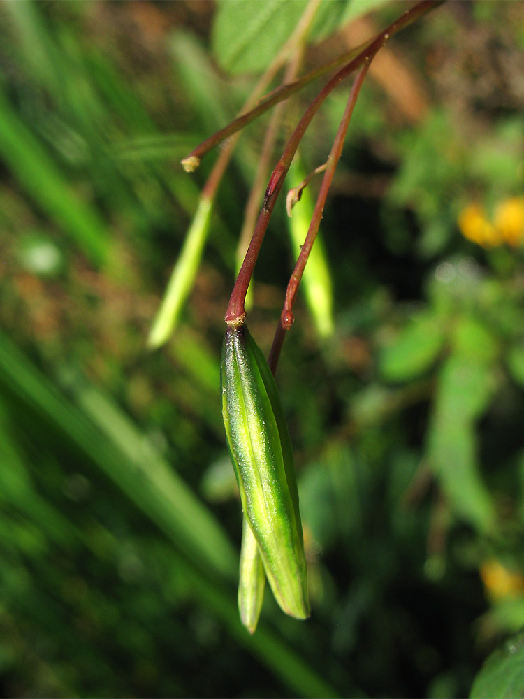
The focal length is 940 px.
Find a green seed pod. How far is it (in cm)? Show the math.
Position in the image: (265, 467)
Endpoints: (235, 327), (296, 616)
Apparent size = sqrt((296 - 235)**2 + (616 - 327)**2) = 295 px
Physical size ~ 2.4 cm
Distance = focal length * physical size / apparent size = 940 * 2.4 / 295 = 7.6 cm
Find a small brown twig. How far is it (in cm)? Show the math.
Position in the image: (316, 219)
Endpoints: (271, 367), (372, 56)
Apparent size = sqrt((372 - 271)**2 + (367 - 56)**2) = 327 px
Physical size ~ 2.7 cm
Distance = focal length * physical size / apparent size = 940 * 2.7 / 327 = 7.8 cm
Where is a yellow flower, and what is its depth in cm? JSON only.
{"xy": [478, 226], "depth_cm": 16.3}
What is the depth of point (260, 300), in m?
0.18
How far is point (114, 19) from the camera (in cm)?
21.3
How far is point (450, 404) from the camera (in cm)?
13.4
